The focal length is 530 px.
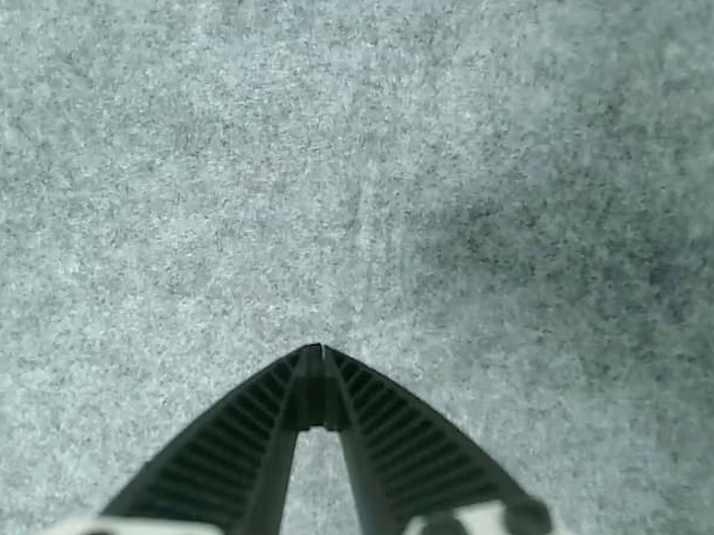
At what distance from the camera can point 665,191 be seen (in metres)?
0.170

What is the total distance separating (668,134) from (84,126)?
202 millimetres

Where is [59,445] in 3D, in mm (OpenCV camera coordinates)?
(-114, 68, 206)

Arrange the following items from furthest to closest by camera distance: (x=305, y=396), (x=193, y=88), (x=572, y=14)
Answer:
(x=193, y=88) > (x=572, y=14) > (x=305, y=396)

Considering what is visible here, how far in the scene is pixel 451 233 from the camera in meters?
0.181

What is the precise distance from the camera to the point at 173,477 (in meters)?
0.088

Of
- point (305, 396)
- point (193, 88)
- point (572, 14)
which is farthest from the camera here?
point (193, 88)

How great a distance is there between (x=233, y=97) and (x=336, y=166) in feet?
0.147

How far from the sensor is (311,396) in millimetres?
121

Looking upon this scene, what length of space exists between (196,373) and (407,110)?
120 millimetres

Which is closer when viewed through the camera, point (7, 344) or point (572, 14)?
point (572, 14)

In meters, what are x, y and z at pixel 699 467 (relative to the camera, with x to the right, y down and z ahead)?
(0.110, 0.064, 0.172)

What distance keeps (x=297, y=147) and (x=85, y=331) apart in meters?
0.106

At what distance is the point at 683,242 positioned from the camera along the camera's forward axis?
17.0 cm

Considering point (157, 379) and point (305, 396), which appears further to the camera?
point (157, 379)

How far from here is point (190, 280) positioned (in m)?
0.196

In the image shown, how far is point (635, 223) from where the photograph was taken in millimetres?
172

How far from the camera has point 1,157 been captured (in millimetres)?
206

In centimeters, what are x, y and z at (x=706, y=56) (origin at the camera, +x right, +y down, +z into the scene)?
(10.8, -6.5, 16.6)

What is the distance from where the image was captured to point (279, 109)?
18.8cm

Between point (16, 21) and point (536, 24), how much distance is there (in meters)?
0.189

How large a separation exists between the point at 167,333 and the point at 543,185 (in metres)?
0.142

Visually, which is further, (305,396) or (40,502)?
(40,502)
